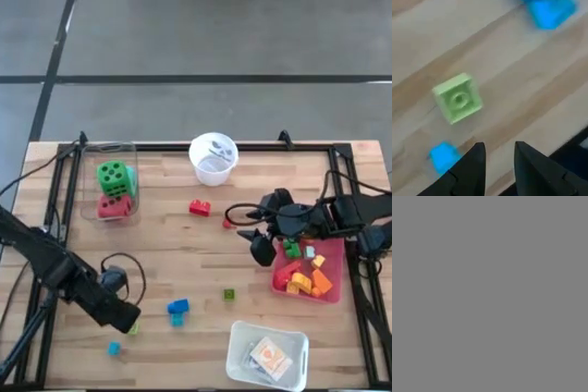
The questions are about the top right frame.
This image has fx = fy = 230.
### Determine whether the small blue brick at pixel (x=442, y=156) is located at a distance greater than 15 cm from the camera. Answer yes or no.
Yes.

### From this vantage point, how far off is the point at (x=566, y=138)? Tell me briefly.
Estimated at 30.6 cm.

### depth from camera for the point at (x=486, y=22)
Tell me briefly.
I'd estimate 20.9 cm.

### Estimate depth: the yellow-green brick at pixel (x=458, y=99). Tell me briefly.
20.1 cm, roughly.

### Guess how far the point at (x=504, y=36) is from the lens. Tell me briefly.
That's 22.1 cm.

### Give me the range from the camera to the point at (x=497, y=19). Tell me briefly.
21.3 cm or so.

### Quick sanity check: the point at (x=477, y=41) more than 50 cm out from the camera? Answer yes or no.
No.

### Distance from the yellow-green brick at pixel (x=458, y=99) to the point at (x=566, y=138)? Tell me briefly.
About 17.5 cm, straight-line.

